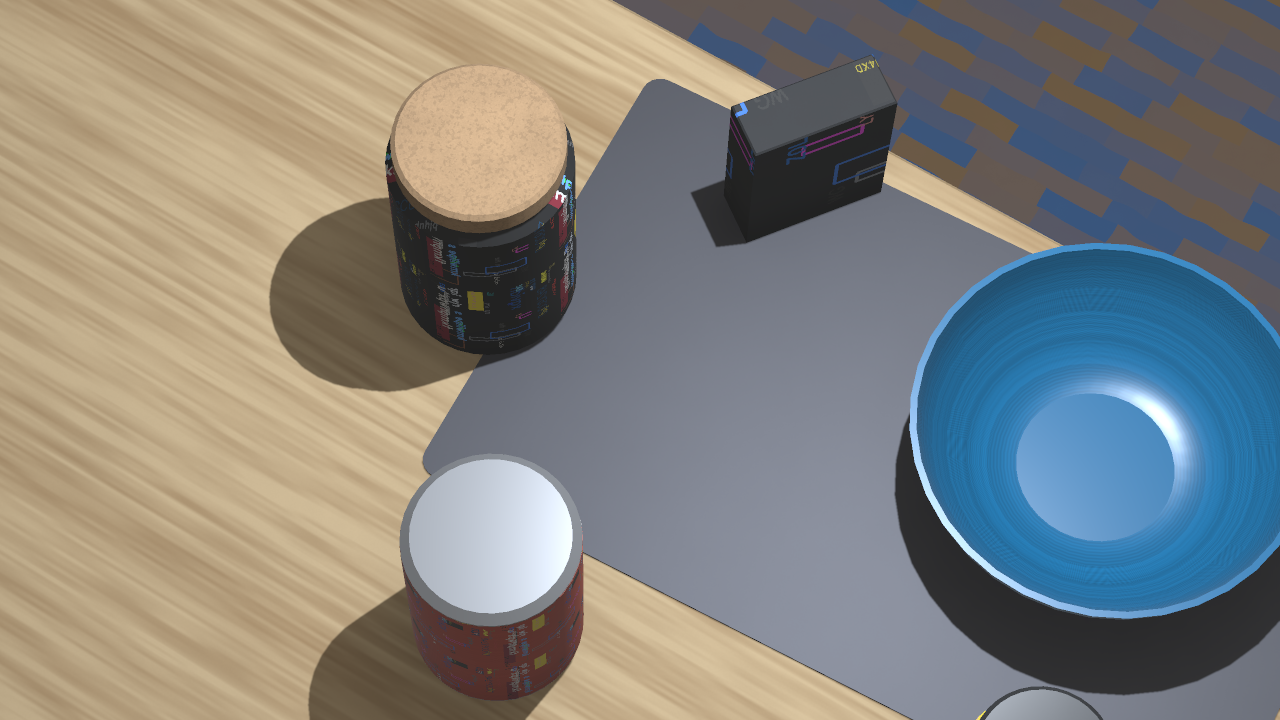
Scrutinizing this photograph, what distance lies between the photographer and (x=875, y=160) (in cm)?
143.4

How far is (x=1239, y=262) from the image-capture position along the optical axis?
7.844 feet

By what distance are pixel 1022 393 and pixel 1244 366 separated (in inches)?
3.86

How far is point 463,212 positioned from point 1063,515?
11.98 inches

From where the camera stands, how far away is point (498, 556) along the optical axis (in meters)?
1.283

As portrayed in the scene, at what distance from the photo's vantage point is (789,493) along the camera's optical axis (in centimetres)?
141.1

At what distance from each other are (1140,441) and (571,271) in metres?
0.264

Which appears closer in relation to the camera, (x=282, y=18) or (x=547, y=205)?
(x=547, y=205)

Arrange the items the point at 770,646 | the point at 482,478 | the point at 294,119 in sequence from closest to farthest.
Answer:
the point at 482,478
the point at 770,646
the point at 294,119

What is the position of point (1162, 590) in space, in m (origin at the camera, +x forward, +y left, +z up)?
(1.373, -0.225, -0.099)

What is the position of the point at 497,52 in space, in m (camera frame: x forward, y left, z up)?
(1.497, 0.067, 0.144)

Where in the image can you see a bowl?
(1103, 430)

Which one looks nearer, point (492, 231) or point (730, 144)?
point (492, 231)

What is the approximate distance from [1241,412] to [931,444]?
14.0cm

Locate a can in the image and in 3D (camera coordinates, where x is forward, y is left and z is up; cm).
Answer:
[494, 576], at (127.9, 5.8, -8.7)

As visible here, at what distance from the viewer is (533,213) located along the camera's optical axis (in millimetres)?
1321

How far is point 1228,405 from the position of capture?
1412mm

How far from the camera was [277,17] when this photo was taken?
1503mm

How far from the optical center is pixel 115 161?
147.2 cm
